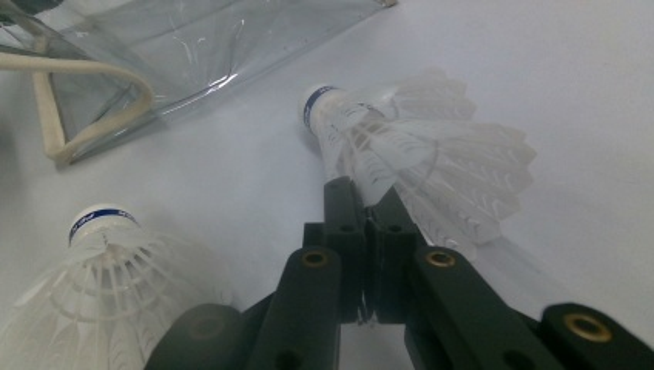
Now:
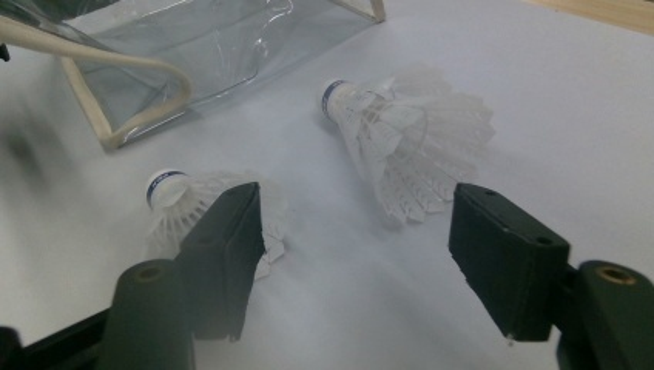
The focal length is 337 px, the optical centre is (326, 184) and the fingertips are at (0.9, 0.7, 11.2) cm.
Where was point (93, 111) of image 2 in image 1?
[48, 118]
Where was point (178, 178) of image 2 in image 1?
[107, 220]
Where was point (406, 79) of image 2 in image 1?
[414, 91]
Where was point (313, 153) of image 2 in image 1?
[289, 180]
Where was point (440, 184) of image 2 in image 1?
[446, 237]
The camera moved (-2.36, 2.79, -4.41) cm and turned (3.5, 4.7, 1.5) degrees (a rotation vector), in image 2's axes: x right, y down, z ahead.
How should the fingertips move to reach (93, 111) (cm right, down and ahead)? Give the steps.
In image 1: (48, 118)
Lens distortion: small
With the camera's turn undone = (48, 118) rotated by (-3.5, -4.7, -1.5) degrees = (0, 143)
Shift in x = 0 - 93 = -93 px
Pixels from centre = 0 - 326 = -326 px
Depth = (focal length * move right - pixels from centre * move ahead) / shift = (337 * (-2.36) - (-326) * (-4.41)) / (-93) = (-795.32 - 1437.66) / (-93) = -2232.98 / (-93) = 24.0 cm
Right of the camera: about -16.8 cm
Down from the camera: about -5.3 cm
From the fingertips = (right, down, depth) - fingertips = (-16.8, -5.3, 24.0) - (0.9, 0.7, 11.2) = (-17.7, -6.0, 12.8) cm
Between the fingers? no
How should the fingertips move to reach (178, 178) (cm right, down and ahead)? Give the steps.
In image 1: (107, 220)
Lens distortion: small
With the camera's turn undone = (107, 220) rotated by (-3.5, -4.7, -1.5) degrees = (64, 250)
Shift in x = 64 - 178 = -114 px
Pixels from centre = 64 - 326 = -262 px
Depth = (focal length * move right - pixels from centre * move ahead) / shift = (337 * (-2.36) - (-262) * (-4.41)) / (-114) = (-795.32 - 1155.42) / (-114) = -1950.74 / (-114) = 17.1 cm
Right of the camera = (x - centre x) * depth / focal length = (178 - 326) * 17.1 / 337 = -7.5 cm
Down from the camera = (y - centre y) * depth / focal length = (178 - 184) * 17.1 / 337 = -0.3 cm
From the fingertips = (right, down, depth) - fingertips = (-7.5, -0.3, 17.1) - (0.9, 0.7, 11.2) = (-8.4, -1.0, 5.9) cm
Between the fingers? no
